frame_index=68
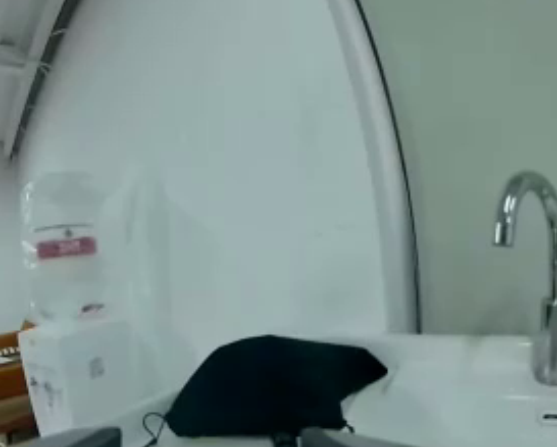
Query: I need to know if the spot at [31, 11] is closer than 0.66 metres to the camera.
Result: No.
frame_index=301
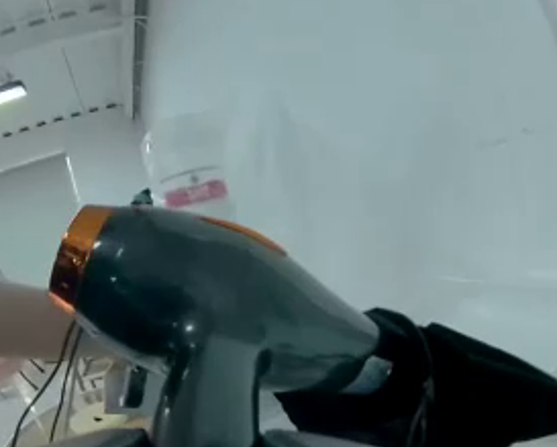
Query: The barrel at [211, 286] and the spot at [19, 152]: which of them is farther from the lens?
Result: The spot at [19, 152].
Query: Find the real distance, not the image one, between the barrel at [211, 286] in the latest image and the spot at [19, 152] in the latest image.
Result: 4.636 metres.
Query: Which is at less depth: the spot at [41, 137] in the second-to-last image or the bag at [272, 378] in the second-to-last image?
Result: The bag at [272, 378] in the second-to-last image.
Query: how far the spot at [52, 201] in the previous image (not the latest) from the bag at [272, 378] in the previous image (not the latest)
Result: 0.868 metres.
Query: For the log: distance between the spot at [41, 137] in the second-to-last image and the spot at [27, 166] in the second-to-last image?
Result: 0.699 metres.
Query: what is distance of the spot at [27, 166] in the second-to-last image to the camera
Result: 2.430 metres.
